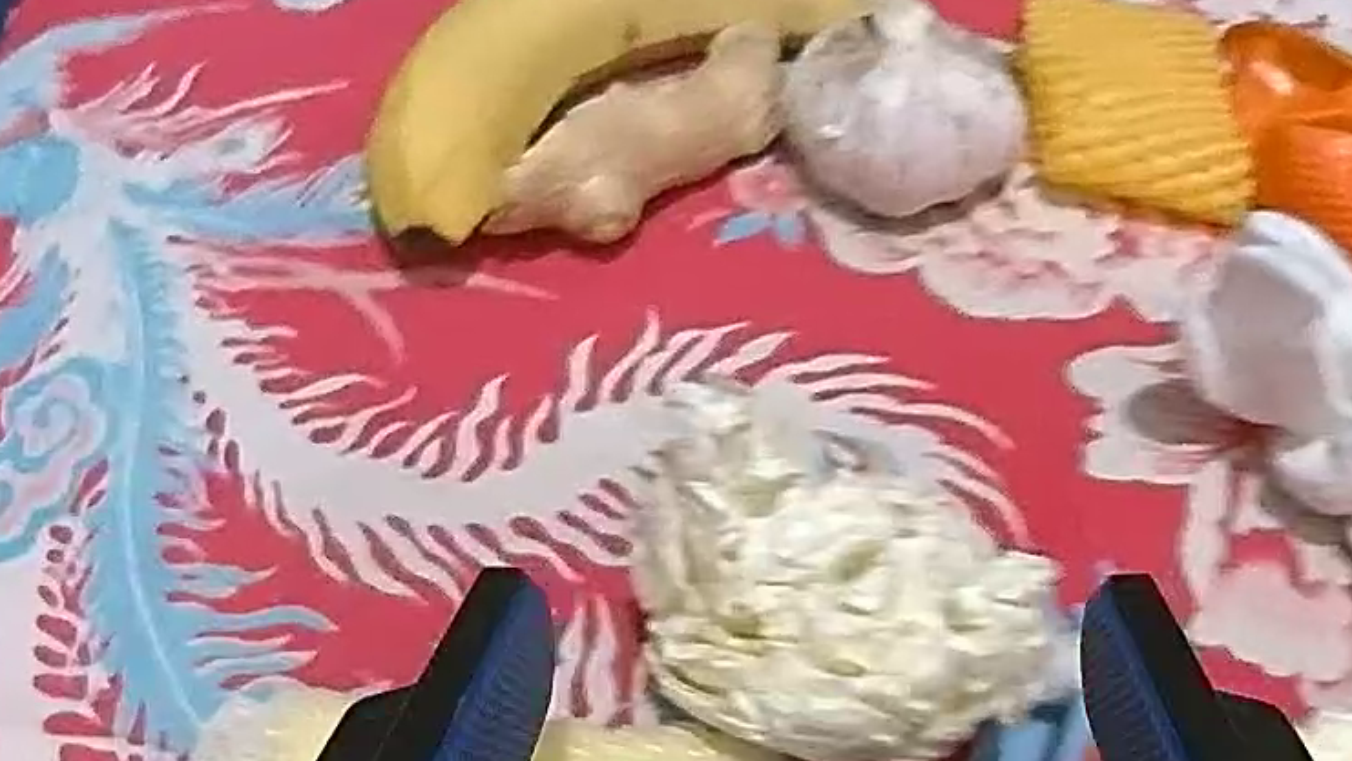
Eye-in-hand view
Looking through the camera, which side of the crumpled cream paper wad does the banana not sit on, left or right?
right
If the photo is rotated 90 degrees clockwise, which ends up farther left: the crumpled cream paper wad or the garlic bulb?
the crumpled cream paper wad
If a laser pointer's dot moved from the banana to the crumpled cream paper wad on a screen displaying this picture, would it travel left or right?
right
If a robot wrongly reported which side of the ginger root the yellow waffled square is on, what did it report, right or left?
left
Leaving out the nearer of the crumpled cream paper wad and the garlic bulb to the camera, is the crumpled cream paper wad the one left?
no
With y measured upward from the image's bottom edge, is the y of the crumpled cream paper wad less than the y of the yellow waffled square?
yes
